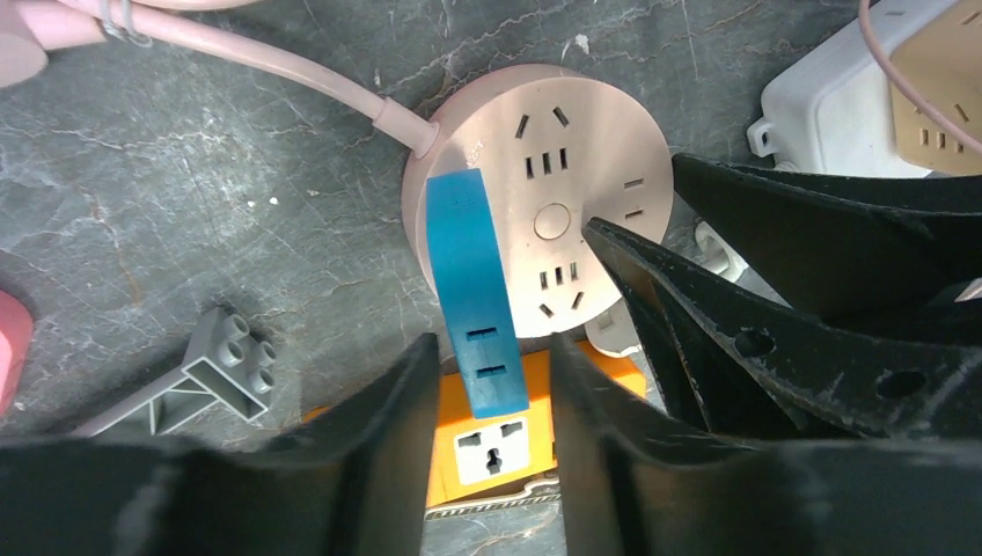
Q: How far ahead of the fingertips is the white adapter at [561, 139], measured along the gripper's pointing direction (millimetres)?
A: Roughly 61 millimetres.
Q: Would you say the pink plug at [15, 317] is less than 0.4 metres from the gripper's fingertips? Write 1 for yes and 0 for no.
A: 1
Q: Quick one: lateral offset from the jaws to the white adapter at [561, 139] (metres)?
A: Right 0.023 metres.
